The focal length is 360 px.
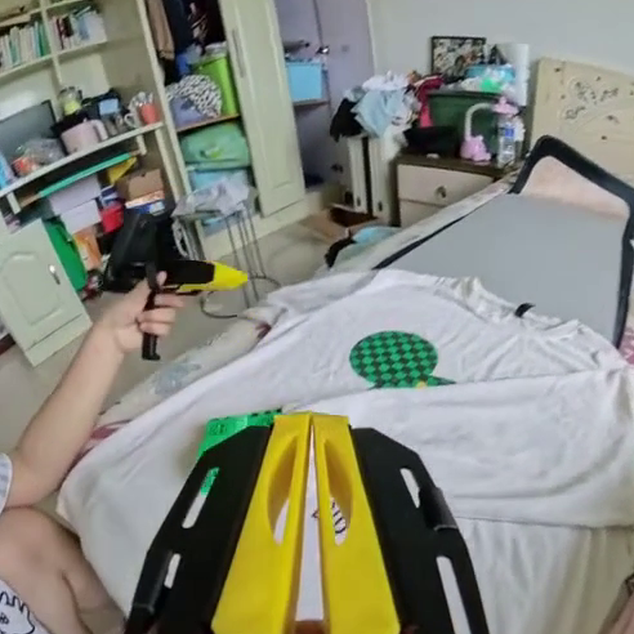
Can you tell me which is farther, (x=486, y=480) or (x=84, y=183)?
(x=84, y=183)

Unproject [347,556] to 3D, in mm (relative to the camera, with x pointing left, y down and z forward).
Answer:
(-6, 47, 62)

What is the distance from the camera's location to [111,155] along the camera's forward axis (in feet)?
5.810

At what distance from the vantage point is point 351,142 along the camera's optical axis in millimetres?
2018

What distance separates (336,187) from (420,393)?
2656 millimetres

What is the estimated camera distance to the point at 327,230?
204.7 cm

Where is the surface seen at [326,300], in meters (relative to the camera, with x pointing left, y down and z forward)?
(-0.017, -0.029, 0.645)

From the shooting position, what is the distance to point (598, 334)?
479 mm

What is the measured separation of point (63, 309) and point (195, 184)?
101.2 cm

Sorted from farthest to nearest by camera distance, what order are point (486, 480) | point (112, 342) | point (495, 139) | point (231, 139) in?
1. point (231, 139)
2. point (495, 139)
3. point (112, 342)
4. point (486, 480)

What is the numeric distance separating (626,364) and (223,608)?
0.633m

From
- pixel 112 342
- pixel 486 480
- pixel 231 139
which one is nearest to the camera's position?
pixel 486 480

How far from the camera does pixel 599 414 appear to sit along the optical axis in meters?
0.363

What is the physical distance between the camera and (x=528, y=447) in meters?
0.337

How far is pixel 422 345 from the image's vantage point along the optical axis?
51.0 cm

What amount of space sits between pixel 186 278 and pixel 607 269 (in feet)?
2.889

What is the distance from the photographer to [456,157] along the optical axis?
1.702m

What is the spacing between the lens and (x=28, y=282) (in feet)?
5.002

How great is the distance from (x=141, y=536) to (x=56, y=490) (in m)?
0.205

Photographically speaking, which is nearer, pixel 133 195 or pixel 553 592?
pixel 553 592

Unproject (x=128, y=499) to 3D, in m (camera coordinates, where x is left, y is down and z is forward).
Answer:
(0.218, 0.194, 0.341)

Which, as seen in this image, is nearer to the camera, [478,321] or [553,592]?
[553,592]

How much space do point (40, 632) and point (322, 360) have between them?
516mm
